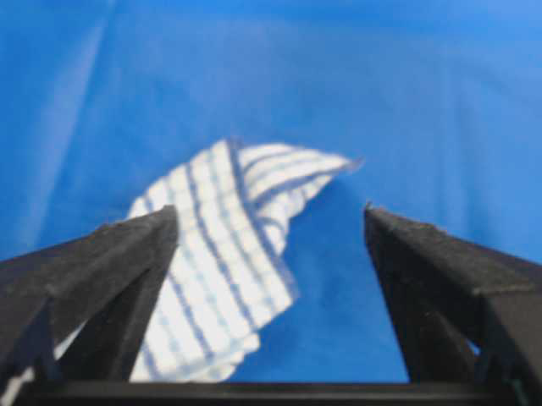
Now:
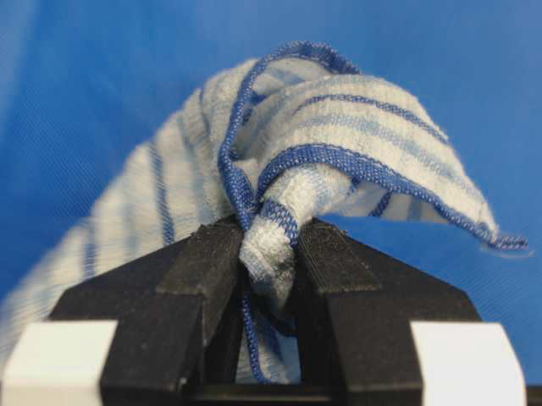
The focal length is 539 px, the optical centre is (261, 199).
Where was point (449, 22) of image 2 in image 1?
[352, 135]
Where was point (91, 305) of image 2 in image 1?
on the gripper
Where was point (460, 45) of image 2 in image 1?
[360, 147]
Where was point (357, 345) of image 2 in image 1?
on the gripper
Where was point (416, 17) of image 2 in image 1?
[332, 132]
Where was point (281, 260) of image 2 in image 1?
moved
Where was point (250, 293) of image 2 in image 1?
moved
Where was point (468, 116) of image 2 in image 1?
[367, 188]
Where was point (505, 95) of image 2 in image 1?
[389, 175]
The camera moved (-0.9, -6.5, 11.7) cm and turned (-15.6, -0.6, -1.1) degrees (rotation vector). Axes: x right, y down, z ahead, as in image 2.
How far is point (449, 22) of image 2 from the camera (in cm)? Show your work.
Same point in image 1: (352, 135)
Lens distortion: small
Corrected for the turn = (352, 135) rotated by (15.6, 0.6, 1.1) degrees = (368, -21)
Shift in x = 368 - 449 = -81 px
Pixels from centre = 368 - 261 = 107 px
Depth = (focal length · move right - pixels from centre · move ahead) / shift = (539 · (-0.9) - 107 · 11.7) / (-81) = (-485.1 - 1251.9) / (-81) = -1737 / (-81) = 21.4 cm
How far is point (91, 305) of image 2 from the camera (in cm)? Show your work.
Same point in image 1: it moves with the camera, so can't triangulate
Depth by eye ≈ 8.9 cm
